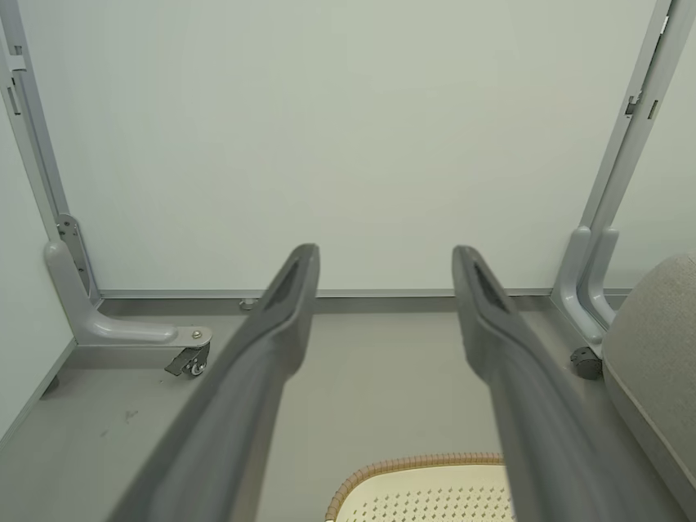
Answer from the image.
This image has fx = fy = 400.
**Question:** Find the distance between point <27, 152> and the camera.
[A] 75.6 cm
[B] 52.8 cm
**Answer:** [B]

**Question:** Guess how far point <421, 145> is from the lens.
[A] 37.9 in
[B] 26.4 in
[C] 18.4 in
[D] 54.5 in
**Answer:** [B]

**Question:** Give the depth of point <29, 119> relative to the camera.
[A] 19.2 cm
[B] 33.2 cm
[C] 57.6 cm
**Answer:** [C]

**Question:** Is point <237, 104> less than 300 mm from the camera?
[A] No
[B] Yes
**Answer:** [A]

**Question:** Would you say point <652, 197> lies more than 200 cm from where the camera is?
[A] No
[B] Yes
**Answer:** [A]

